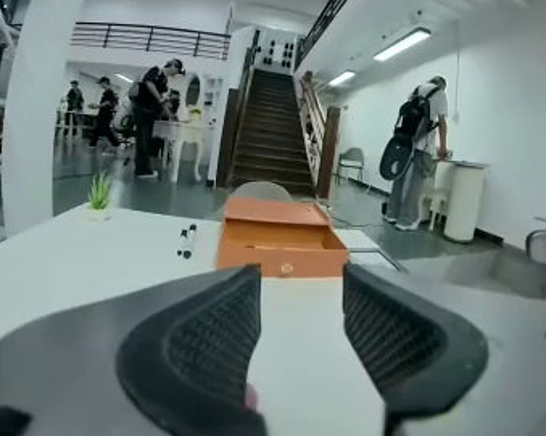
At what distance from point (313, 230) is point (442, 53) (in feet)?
11.771

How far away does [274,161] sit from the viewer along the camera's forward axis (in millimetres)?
3906

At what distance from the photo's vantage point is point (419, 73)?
2.853 m

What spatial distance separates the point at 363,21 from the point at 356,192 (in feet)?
9.222

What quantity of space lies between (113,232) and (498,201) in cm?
293.2

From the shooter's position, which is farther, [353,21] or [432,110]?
[353,21]

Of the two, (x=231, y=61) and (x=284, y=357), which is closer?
(x=284, y=357)

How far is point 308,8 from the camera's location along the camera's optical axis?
538.6 cm

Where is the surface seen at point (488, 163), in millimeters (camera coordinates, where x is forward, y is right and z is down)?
(1949, 2270, -438)

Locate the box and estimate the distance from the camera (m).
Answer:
(281, 237), 0.588 m

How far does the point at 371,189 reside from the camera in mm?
4500

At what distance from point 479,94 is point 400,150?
4.282 feet

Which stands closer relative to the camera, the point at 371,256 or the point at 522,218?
the point at 371,256

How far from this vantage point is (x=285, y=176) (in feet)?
12.172

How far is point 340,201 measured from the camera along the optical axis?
3314mm

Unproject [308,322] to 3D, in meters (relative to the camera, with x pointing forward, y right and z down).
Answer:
(0.360, 0.048, 0.155)

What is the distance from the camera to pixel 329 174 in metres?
3.324

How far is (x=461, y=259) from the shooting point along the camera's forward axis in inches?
70.17
